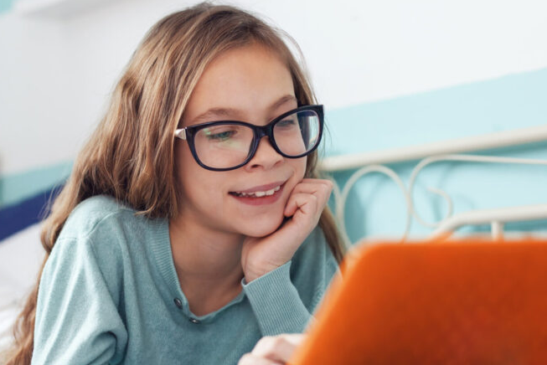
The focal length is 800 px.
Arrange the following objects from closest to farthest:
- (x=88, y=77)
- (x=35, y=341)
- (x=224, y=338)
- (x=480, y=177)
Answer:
(x=35, y=341), (x=224, y=338), (x=480, y=177), (x=88, y=77)

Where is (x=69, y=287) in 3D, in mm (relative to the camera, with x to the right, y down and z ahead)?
(-240, 123, 930)

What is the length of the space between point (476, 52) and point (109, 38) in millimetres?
1035

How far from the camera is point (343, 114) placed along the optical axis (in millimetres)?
1620

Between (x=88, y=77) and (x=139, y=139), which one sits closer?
(x=139, y=139)

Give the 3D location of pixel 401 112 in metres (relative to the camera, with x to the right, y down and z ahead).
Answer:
(0.24, -0.13, 1.53)

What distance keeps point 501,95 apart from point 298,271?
19.4 inches

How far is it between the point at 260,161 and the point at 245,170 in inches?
1.1

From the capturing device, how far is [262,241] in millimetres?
1076

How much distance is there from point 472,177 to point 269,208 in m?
0.50

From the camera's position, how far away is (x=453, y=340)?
1.75ft

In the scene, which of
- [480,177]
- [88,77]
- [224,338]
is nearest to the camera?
[224,338]

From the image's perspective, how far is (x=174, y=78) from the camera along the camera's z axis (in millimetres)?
1031

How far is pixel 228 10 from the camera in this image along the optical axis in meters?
1.13

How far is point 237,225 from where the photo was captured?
1.04 metres

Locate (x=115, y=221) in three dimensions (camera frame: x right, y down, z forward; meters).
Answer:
(-0.20, 0.05, 1.01)

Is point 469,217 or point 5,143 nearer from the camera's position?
point 469,217

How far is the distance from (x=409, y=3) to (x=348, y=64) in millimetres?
176

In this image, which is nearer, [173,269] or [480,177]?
[173,269]

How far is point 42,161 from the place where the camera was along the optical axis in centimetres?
226

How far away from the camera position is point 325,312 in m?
0.48

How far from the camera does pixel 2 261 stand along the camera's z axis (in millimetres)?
1853

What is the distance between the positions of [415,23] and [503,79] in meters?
0.21
